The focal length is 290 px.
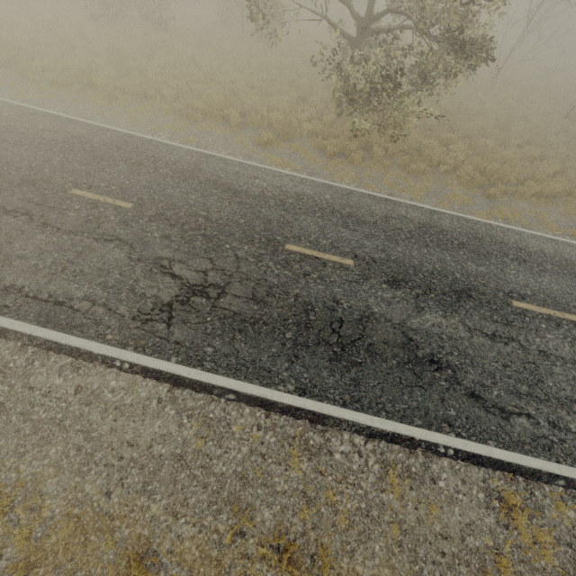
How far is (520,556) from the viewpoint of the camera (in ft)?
14.2

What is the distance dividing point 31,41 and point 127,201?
1370 cm

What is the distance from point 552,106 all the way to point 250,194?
23.7 metres

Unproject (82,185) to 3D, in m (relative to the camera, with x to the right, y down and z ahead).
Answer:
(-5.44, -2.70, 7.62)

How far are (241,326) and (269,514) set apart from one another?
3074 millimetres

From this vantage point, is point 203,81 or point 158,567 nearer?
point 158,567

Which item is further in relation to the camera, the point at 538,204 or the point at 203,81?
the point at 203,81

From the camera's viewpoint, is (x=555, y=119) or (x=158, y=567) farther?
(x=555, y=119)

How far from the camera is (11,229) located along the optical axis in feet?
21.2

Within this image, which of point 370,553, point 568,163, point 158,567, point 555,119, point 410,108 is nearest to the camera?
point 158,567

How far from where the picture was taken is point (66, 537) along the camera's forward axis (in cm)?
376

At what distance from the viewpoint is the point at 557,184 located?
36.6ft

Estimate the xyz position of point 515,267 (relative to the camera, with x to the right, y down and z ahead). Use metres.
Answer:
(6.39, -0.57, 8.09)

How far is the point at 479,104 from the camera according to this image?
57.2ft

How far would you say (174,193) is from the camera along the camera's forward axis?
799 cm

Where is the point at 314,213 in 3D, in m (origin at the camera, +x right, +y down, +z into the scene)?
(0.77, -2.15, 8.34)

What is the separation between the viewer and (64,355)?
514 centimetres

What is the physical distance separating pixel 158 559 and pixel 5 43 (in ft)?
68.7

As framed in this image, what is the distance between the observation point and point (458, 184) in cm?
1115

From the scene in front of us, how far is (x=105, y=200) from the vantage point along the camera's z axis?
24.3ft

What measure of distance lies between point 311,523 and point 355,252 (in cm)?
567

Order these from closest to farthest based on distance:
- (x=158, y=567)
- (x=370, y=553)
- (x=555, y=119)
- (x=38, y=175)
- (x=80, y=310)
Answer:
(x=158, y=567) < (x=370, y=553) < (x=80, y=310) < (x=38, y=175) < (x=555, y=119)

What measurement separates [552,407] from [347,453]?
430 centimetres
